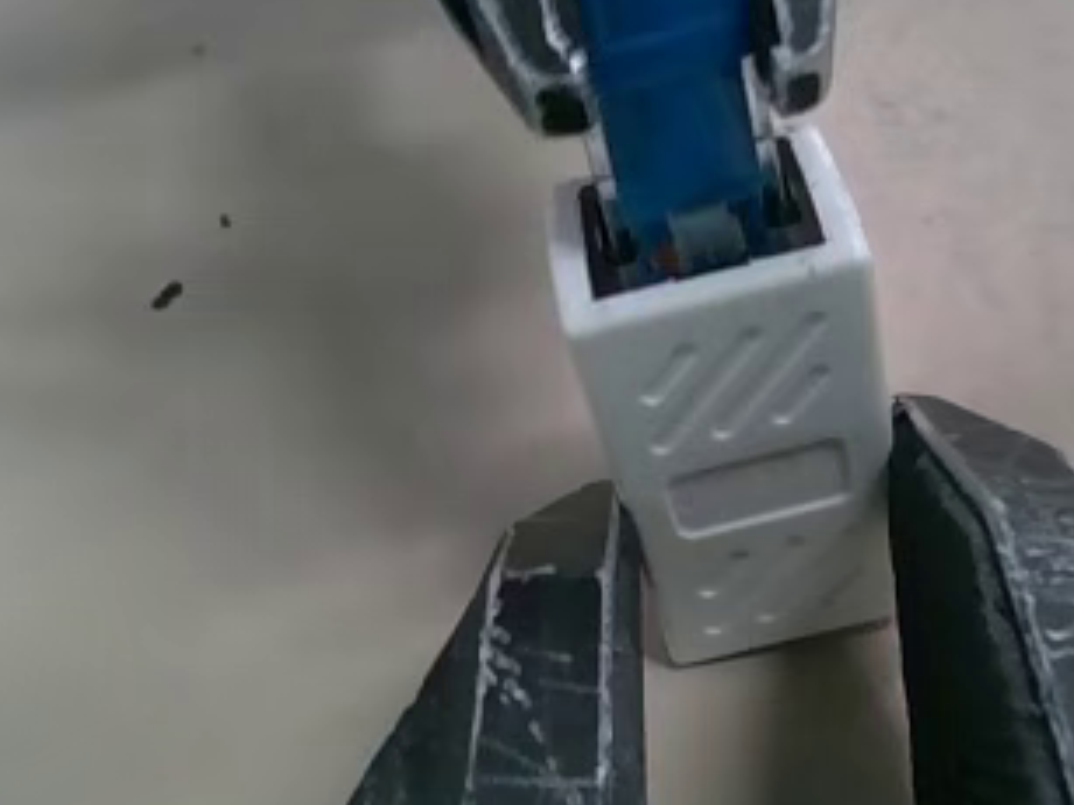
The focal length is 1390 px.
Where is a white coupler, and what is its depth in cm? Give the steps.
Location: (725, 428)
Edges: (598, 433), (881, 367)
Size in the image = sqrt((881 - 598)^2 + (433 - 367)^2) = 291 px
Physical size ≈ 1.9 cm
Depth = focal length * physical size / size in the image = 1390 * 1.9 / 291 = 9.1 cm
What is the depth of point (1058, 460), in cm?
8.4
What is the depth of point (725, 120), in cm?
8.9
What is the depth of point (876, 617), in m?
0.102
